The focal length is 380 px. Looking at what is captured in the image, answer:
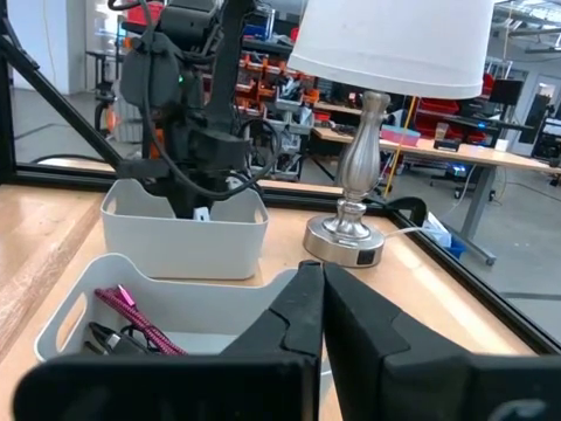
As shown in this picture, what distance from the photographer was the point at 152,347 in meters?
0.314

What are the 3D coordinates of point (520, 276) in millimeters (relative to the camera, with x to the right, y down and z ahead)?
(1646, 453, 2560)

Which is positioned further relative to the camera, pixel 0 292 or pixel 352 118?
pixel 352 118

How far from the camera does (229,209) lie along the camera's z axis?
55.8 cm

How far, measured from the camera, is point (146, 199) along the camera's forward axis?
0.531m

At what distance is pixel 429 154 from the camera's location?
2.373 m

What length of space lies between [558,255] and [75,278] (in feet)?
11.897

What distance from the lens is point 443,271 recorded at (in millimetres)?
588

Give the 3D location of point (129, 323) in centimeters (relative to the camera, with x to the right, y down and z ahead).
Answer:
(-13.8, 10.2, 34.2)

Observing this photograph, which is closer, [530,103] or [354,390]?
[354,390]

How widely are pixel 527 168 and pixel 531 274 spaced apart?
2.434ft

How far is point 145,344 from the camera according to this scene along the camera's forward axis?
32.3cm

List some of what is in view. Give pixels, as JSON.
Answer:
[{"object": "thin black cable", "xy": [104, 340]}]

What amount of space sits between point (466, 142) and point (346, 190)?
11.201ft

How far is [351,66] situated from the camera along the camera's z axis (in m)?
0.417

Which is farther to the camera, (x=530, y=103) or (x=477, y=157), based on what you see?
(x=530, y=103)

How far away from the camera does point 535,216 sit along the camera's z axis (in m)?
3.983

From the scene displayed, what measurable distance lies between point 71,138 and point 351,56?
3.595 metres
